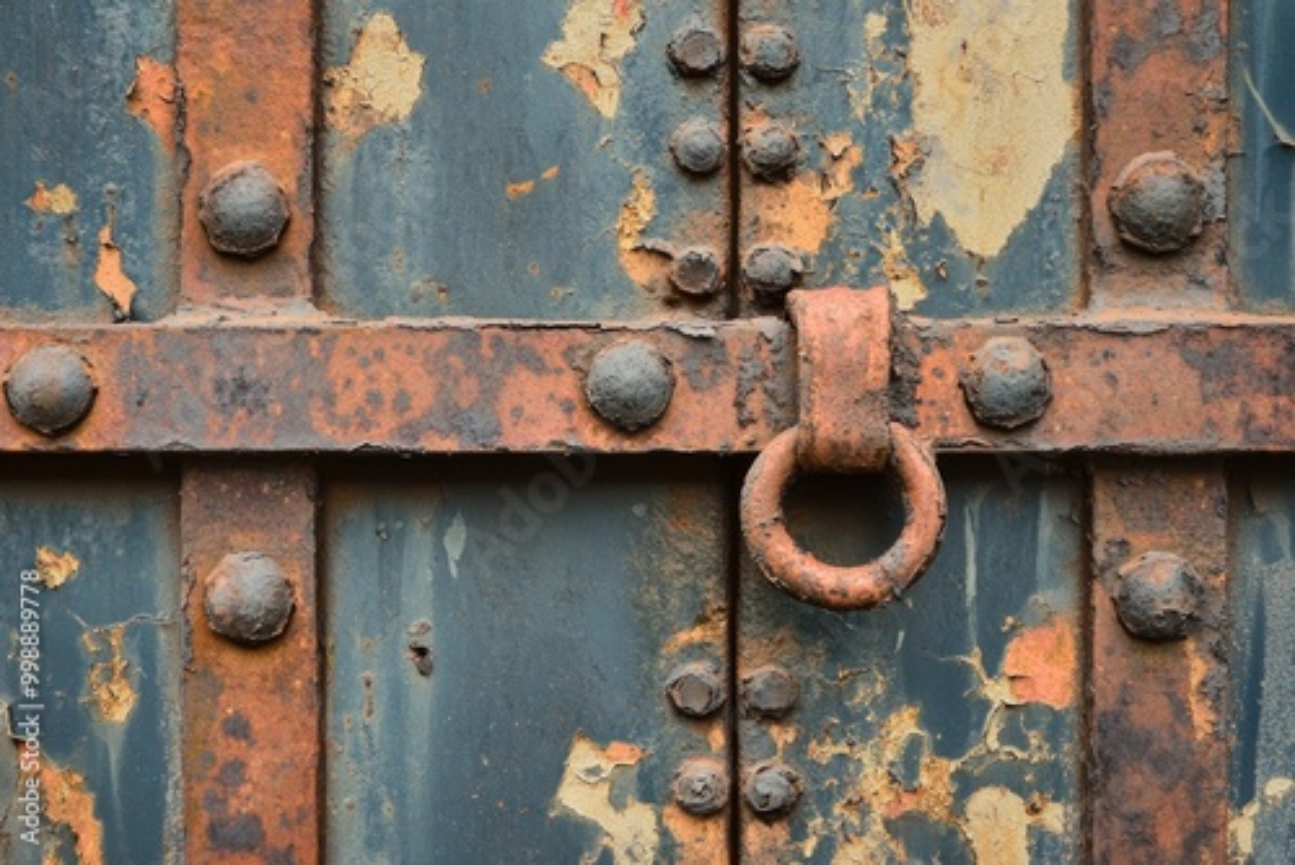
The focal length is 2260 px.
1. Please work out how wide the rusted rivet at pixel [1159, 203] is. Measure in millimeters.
Roughly 40 mm
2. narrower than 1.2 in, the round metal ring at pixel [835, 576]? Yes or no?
No
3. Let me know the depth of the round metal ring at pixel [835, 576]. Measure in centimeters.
Roughly 87.8 cm
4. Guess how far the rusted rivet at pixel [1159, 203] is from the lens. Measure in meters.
Roughly 0.921 m
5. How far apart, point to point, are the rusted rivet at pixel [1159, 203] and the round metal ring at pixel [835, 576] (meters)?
Roughly 0.206 m
